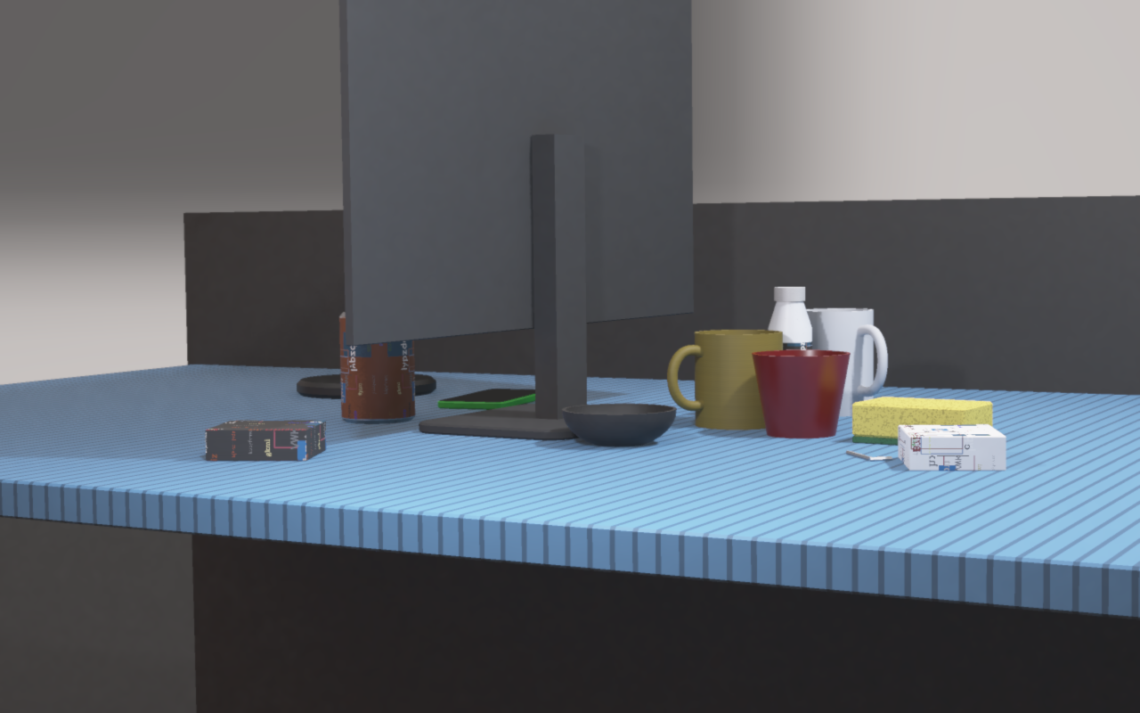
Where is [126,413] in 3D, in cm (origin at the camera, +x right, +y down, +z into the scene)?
(-47.2, 6.1, 196.9)

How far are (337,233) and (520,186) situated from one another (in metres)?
0.86

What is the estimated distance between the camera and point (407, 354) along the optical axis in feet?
6.06

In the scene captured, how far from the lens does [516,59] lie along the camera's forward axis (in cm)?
173.3

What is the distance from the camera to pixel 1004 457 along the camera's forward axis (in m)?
1.43

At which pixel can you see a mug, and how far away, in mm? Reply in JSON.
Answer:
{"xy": [724, 377], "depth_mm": 1745}

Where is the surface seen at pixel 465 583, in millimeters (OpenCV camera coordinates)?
(-141, 305, 2494)

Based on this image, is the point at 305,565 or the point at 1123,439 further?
the point at 305,565

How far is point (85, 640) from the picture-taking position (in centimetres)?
384.4

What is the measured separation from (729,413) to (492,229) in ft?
0.93

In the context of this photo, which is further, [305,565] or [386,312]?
[305,565]

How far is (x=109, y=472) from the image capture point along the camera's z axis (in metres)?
1.49

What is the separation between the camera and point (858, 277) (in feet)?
7.20

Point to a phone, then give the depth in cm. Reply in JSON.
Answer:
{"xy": [489, 399], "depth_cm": 199.5}

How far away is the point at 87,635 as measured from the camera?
3895 mm

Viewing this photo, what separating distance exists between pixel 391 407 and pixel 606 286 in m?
0.25

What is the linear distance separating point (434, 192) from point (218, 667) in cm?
130.2

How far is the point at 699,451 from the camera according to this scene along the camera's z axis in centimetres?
158.3

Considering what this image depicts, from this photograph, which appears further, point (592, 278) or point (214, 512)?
point (592, 278)
